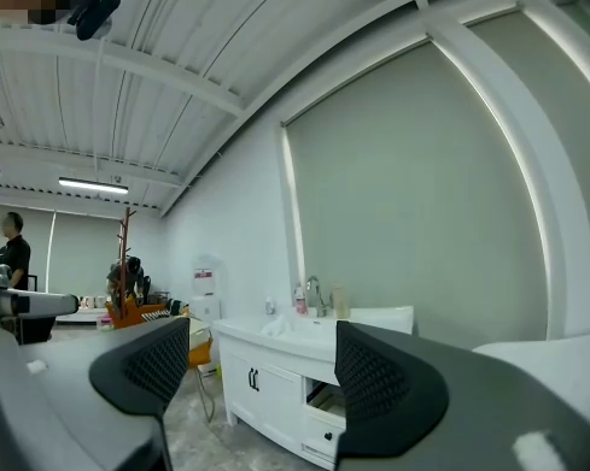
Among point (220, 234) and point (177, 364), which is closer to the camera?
point (177, 364)

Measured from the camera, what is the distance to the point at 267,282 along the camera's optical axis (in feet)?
4.744

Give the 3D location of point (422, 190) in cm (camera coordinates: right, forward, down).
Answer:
(77.8, 99.5, -25.9)

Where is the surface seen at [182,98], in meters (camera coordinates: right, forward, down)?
(-1.109, 1.367, -1.446)

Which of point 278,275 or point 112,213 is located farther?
point 112,213

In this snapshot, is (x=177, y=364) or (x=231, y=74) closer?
(x=177, y=364)

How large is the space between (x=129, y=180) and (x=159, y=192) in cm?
71.9

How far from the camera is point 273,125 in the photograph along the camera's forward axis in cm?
159.8

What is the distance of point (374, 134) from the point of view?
119.0 centimetres

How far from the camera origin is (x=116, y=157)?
1.737m

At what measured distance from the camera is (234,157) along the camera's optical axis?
1.971 m

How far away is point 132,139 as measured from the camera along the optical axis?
62.52 inches

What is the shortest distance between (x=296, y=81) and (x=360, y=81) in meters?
0.611

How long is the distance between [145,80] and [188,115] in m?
0.624

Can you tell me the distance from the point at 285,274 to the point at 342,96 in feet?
5.155

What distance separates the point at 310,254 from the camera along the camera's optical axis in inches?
56.10

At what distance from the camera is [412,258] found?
1010mm

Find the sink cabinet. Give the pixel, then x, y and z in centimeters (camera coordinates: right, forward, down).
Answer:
(279, 396), at (-4.3, 67.8, 74.6)
